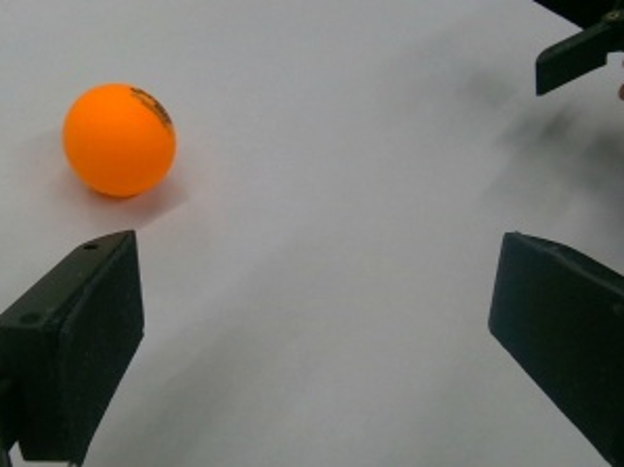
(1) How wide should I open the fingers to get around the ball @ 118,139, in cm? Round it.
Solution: 4 cm
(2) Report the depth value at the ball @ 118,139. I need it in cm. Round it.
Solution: 15 cm
